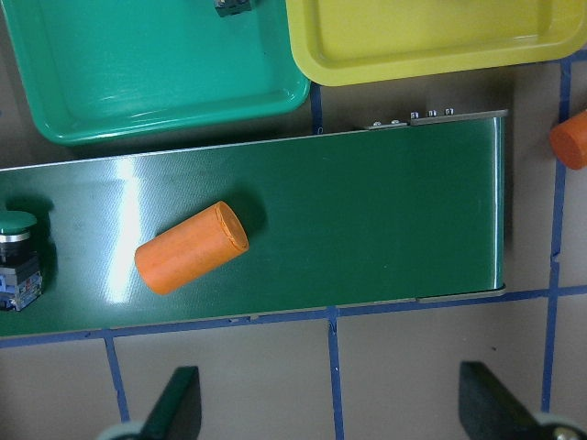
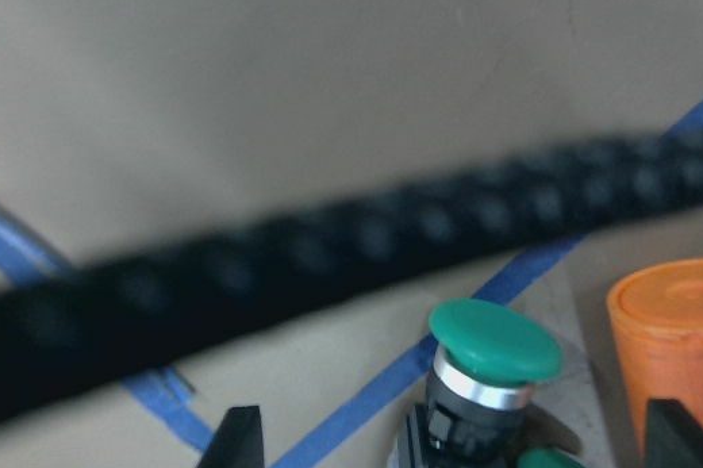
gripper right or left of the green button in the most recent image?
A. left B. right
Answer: A
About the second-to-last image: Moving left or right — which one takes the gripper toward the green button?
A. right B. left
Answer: B
